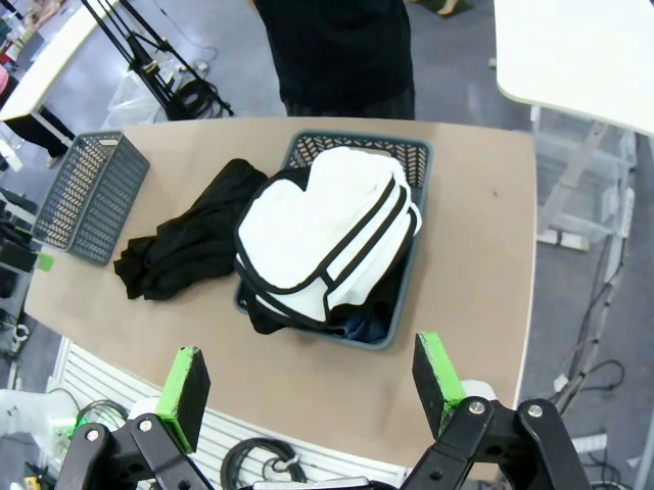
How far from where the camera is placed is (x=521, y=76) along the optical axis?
2.168 ft

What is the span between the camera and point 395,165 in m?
0.469

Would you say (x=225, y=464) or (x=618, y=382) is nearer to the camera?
(x=225, y=464)

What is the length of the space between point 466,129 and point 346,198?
0.372 meters

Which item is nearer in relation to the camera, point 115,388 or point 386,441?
point 386,441

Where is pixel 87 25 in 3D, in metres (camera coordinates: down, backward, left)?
(-1.303, -1.495, 1.355)

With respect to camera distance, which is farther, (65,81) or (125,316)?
(65,81)

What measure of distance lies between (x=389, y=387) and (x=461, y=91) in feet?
5.584

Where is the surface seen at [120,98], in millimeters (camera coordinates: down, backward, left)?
(-1152, -2278, 1520)

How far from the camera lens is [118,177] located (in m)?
0.732

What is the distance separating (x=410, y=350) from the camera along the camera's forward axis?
0.537 meters

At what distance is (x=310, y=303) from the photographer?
15.78 inches

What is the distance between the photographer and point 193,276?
2.099 ft

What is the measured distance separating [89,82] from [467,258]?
3684mm

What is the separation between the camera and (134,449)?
0.082 meters

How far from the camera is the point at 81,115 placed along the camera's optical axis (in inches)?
99.95

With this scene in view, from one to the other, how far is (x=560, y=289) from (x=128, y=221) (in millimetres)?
1506

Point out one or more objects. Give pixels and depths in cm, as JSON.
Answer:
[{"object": "garment", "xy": [183, 246], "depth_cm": 63.8}]
